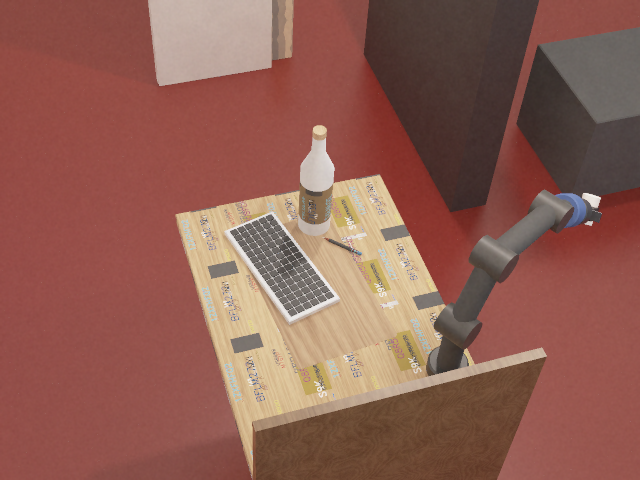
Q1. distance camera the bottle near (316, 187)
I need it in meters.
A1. 2.09 m

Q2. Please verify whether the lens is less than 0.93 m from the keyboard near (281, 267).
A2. nope

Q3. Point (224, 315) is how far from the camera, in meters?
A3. 2.05 m

